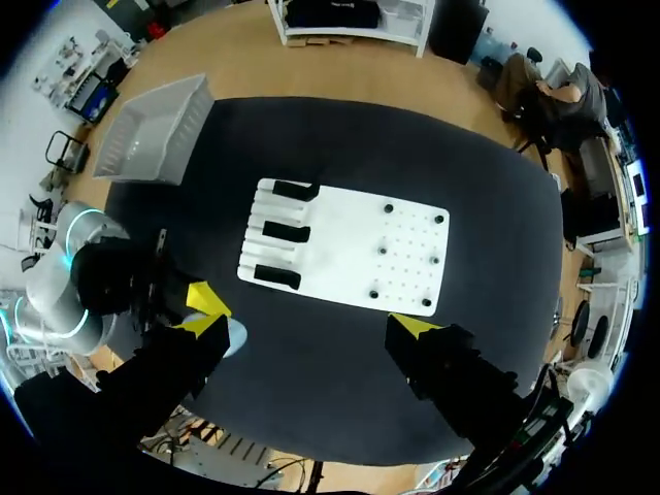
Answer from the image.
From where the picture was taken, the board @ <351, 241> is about 30 cm away.
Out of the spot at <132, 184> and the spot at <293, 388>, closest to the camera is the spot at <293, 388>.
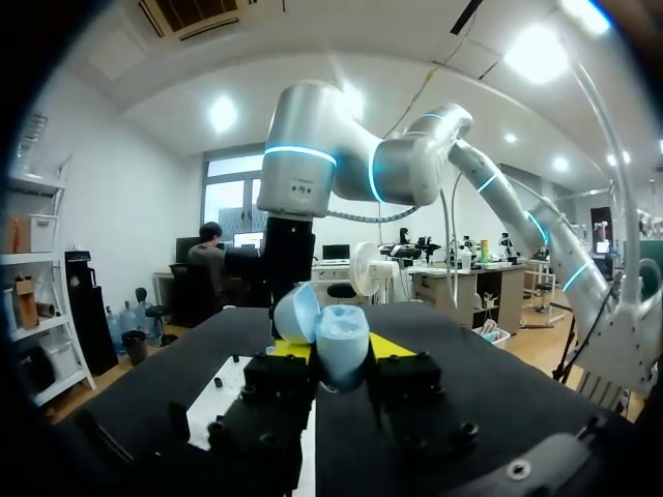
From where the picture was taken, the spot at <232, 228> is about 288 cm away.
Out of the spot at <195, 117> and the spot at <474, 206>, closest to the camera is the spot at <195, 117>.
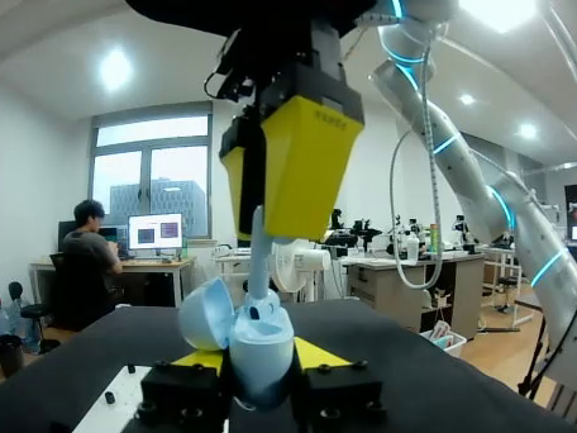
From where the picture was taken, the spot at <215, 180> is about 285 cm away.
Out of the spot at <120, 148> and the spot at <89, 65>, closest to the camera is the spot at <89, 65>.
